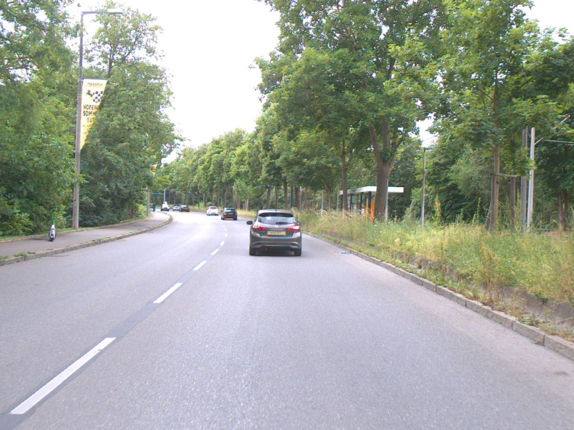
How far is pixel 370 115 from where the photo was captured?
85.7ft

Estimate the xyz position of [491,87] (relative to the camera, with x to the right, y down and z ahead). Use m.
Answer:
(4.75, -2.81, 15.30)

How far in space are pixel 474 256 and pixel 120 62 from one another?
39.4 meters

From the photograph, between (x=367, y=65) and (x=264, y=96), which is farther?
(x=264, y=96)

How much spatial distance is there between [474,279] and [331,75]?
17.6 meters

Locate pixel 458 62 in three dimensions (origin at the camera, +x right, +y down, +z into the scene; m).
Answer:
(3.68, -3.12, 14.22)

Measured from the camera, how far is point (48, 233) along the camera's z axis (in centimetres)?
2916

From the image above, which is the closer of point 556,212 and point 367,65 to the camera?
point 367,65

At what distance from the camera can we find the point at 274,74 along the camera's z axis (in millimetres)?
28294

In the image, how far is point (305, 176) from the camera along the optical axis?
4519 centimetres

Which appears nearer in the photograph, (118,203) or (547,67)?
(547,67)

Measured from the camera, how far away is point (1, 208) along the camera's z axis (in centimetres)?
2531

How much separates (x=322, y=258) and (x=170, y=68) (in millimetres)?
29685

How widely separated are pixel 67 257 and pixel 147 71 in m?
27.6

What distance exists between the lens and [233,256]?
2158cm

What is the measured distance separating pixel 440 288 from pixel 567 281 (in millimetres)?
4349

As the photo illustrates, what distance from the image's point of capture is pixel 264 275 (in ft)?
51.3

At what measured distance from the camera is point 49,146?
90.6ft

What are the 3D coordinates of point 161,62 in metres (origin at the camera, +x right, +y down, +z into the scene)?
(-8.75, -10.07, 46.59)

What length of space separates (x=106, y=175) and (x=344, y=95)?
18984 mm

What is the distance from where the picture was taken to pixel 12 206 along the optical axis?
26.2 meters

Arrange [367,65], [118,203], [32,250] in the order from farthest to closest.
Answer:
[118,203], [367,65], [32,250]

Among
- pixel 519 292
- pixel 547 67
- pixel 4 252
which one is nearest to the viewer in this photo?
pixel 519 292
